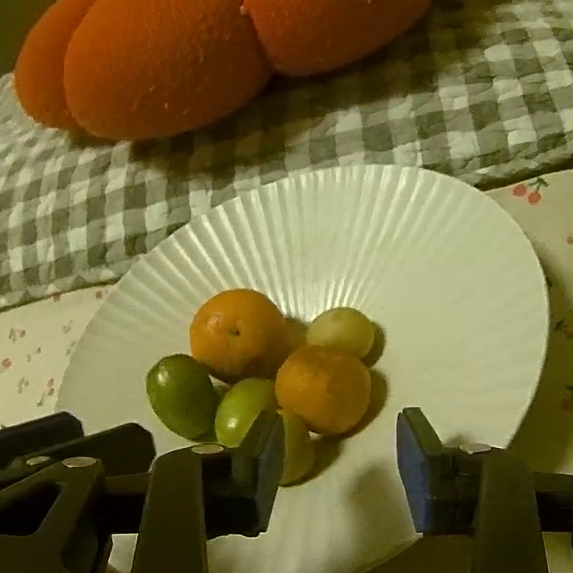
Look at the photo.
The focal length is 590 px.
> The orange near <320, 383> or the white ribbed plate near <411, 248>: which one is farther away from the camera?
The farther one is the white ribbed plate.
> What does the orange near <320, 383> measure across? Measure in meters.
0.04 m, roughly.
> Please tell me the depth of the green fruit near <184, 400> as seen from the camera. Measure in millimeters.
Close to 229 mm.
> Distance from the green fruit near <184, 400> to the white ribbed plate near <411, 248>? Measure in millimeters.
Straight line: 118 mm.
